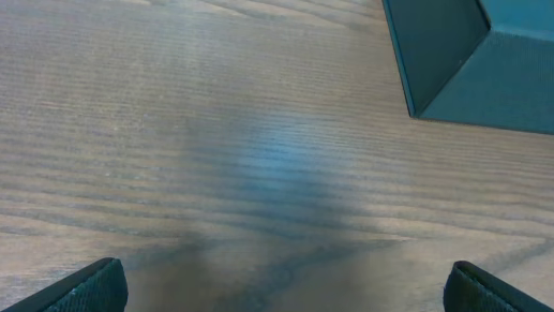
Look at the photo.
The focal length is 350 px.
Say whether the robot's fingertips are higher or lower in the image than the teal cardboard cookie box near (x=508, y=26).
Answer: lower
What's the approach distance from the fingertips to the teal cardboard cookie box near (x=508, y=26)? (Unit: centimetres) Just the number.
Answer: 12.5
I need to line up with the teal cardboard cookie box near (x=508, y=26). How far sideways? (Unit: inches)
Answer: 4.8 right
